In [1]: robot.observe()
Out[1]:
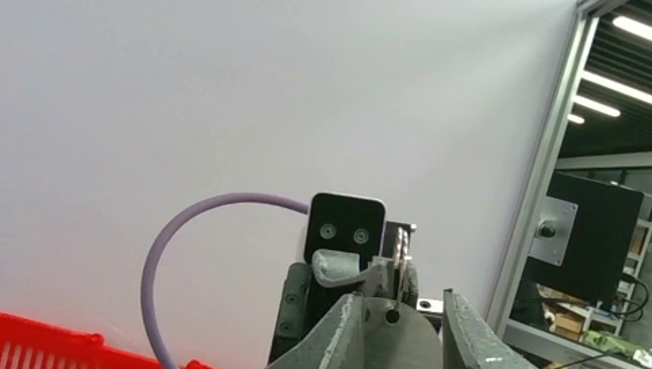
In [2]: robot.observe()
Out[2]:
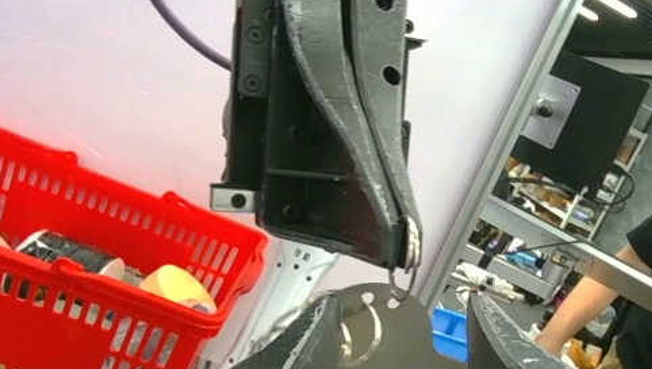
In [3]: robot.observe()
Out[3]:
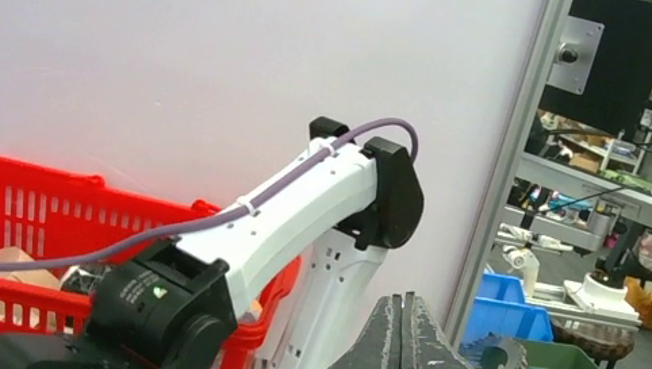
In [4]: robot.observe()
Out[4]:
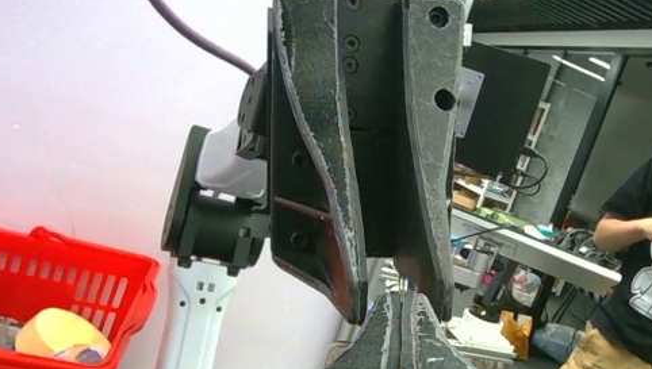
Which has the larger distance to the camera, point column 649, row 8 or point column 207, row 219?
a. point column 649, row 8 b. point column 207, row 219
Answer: a
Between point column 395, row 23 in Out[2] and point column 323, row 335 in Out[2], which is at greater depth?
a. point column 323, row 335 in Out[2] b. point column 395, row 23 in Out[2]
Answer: b
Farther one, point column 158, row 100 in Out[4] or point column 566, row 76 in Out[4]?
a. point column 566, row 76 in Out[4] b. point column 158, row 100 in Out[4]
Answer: a
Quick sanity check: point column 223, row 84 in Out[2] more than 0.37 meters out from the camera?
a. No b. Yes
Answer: b
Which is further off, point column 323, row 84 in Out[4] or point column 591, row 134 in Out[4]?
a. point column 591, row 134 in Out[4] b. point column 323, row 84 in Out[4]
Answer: a
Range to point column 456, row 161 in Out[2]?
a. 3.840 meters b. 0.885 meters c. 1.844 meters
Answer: b
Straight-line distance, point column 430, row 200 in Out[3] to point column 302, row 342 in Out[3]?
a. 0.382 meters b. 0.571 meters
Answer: a
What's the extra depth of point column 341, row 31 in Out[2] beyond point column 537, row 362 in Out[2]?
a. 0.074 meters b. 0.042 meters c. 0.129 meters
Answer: c
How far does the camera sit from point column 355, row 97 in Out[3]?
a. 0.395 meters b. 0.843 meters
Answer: b
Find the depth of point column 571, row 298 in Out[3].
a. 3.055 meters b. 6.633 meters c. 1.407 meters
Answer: c
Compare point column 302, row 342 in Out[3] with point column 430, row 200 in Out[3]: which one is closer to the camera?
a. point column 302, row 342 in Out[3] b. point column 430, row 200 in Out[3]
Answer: a
